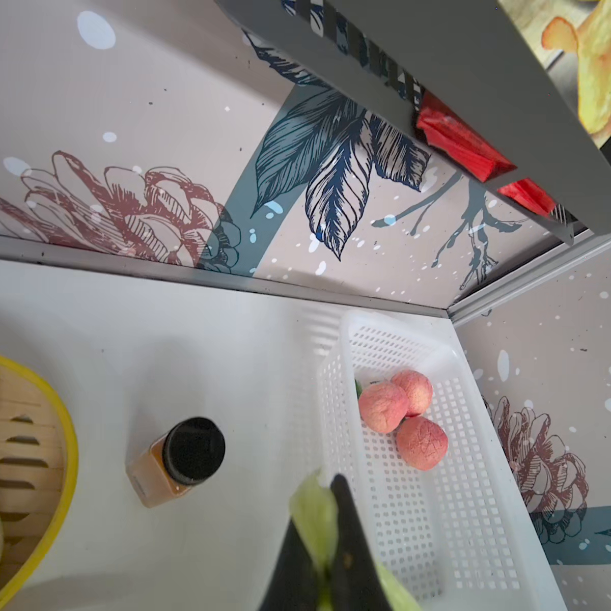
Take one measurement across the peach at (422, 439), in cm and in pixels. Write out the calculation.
Actual size ≈ 6.6 cm
Edge pixels: (408, 464), (433, 422)
Size in the image = √((433 - 408)² + (464 - 422)²) = 49 px
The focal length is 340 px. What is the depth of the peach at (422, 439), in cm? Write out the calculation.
Depth = focal length · actual size / size in the image = 340 · 6.6 / 49 = 45.8 cm
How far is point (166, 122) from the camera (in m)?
0.315
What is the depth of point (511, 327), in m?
0.787
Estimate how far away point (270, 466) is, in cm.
38.6
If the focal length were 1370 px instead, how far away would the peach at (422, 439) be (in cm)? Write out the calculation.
Depth = focal length · actual size / size in the image = 1370 · 6.6 / 49 = 184.5 cm
